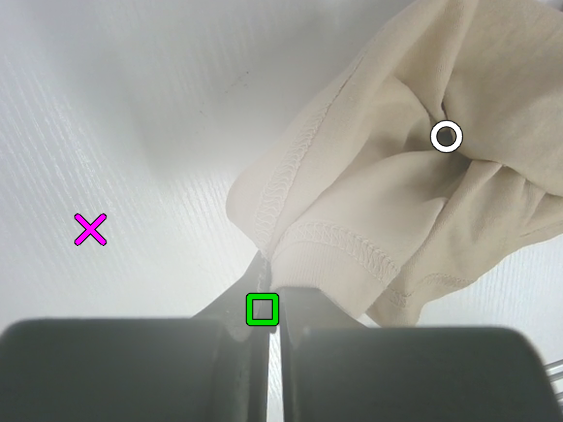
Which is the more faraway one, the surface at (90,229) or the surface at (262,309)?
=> The surface at (90,229)
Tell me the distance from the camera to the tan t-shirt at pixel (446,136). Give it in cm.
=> About 18.3 centimetres
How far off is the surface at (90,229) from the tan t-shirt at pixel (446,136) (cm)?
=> About 17.7 centimetres
